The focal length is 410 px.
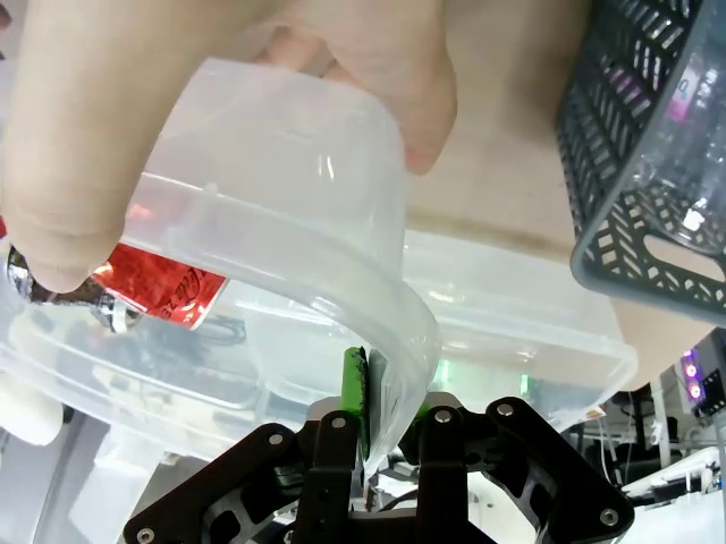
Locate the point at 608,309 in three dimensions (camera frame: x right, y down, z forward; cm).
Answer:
(21.8, 2.6, 32.2)

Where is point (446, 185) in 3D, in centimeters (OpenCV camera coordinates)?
(6.3, -7.3, 30.4)

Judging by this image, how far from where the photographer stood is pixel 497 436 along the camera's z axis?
0.102 m

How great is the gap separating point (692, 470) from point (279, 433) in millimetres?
1638

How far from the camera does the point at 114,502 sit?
84.0cm

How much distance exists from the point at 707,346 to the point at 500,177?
5.808 ft

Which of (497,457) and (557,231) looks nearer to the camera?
(497,457)

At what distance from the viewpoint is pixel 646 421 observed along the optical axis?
6.533 feet

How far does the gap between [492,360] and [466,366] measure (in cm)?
3.5

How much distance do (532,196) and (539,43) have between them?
122 millimetres

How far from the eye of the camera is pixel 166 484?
0.790 metres

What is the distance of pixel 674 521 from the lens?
3.283 ft

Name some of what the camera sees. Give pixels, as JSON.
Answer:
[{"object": "basket", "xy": [647, 159]}]

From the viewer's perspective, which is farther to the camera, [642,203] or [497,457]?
[642,203]

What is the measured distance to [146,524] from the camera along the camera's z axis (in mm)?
71

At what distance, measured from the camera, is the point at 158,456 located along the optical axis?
828 millimetres

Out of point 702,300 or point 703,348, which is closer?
point 702,300

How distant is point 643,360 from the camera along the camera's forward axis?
44.0 cm
